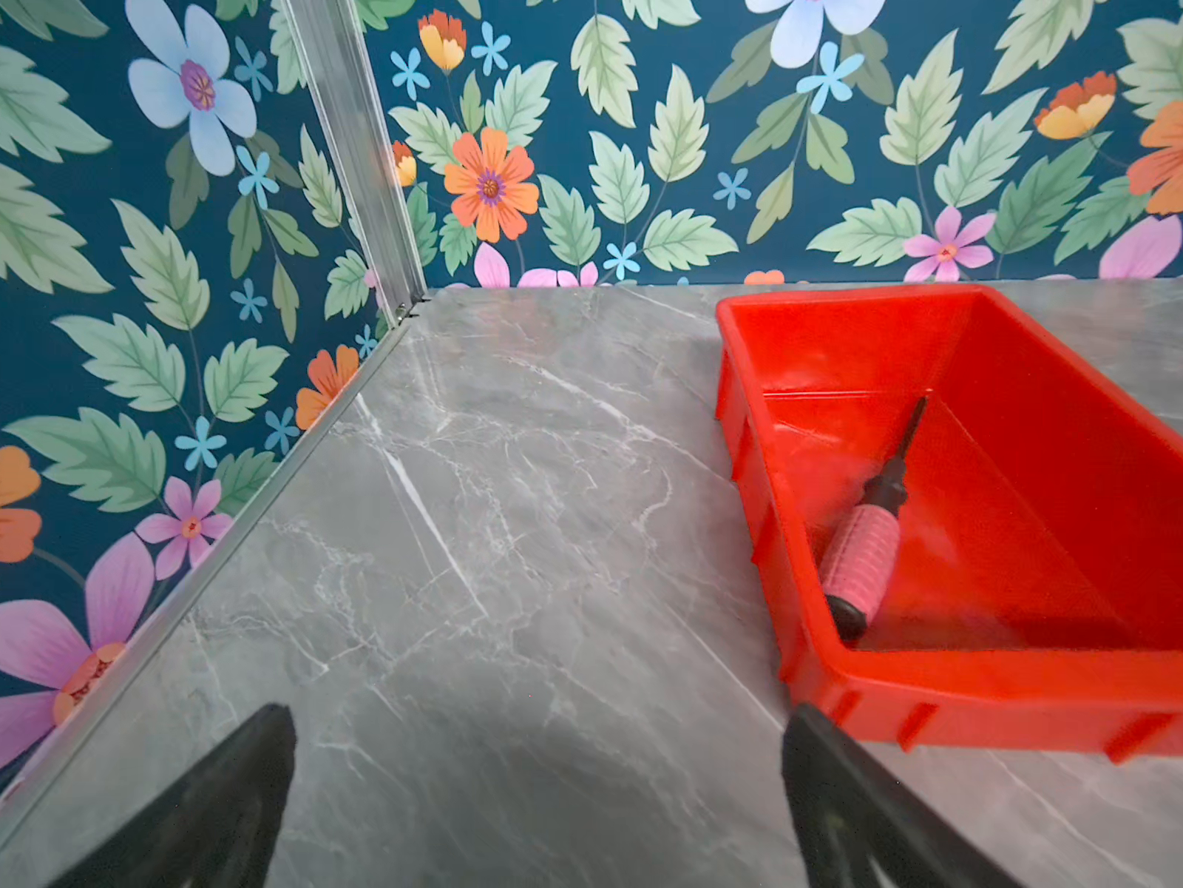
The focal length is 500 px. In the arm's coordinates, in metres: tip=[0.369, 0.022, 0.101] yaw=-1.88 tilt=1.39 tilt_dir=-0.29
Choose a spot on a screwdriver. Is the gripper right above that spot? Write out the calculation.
Screwdriver: pixel (860, 550)
Where the gripper would land: (582, 873)
Gap right in the picture ≈ 0.116 m
Gap up in the picture ≈ 0.087 m
Picture right, in the arm's axes = (cos(yaw), sin(yaw)) = (cos(-1.88), sin(-1.88)) = (-0.304, -0.953)
Picture up, in the arm's axes = (-sin(yaw), cos(yaw)) = (0.953, -0.304)
Move = gap right × picture right + gap up × picture up = 0.116 × (-0.304, -0.953) + 0.087 × (0.953, -0.304) = (0.048, -0.137) m
Target = tip + move = (0.369, 0.022) + (0.048, -0.137) = (0.417, -0.115) m
Length of the move = √(0.048² + (-0.137)²) = 0.145 m
Lined up (within 0.02 m)? 0.145 ≥ 0.02, so no
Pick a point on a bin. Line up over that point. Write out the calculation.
Bin: pixel (1011, 693)
Where the gripper would land: (582, 873)
Gap right in the picture ≈ 0.113 m
Gap up in the picture ≈ 0.019 m
Picture right, in the arm's axes = (cos(yaw), sin(yaw)) = (cos(-1.88), sin(-1.88)) = (-0.304, -0.953)
Picture up, in the arm's axes = (-sin(yaw), cos(yaw)) = (0.953, -0.304)
Move = gap right × picture right + gap up × picture up = 0.113 × (-0.304, -0.953) + 0.019 × (0.953, -0.304) = (-0.016, -0.113) m
Target = tip + move = (0.369, 0.022) + (-0.016, -0.113) = (0.353, -0.091) m
Length of the move = √((-0.016)² + (-0.113)²) = 0.114 m
Lined up before moving (within 0.02 m)? 0.114 ≥ 0.02, so no
